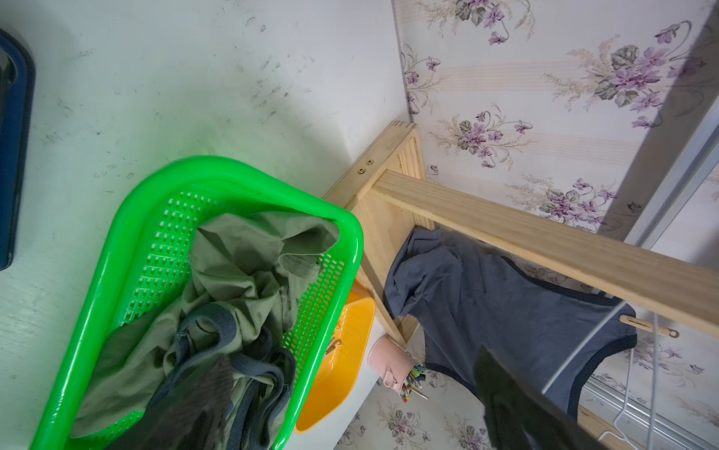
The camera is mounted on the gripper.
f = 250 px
Gripper needs to go left or right to reach the green basket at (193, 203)? Tell me briefly.
Answer:
Confirmed: left.
Along the gripper's pointing direction, would the green basket lie beyond a 100 mm advance?
Answer:
Yep.
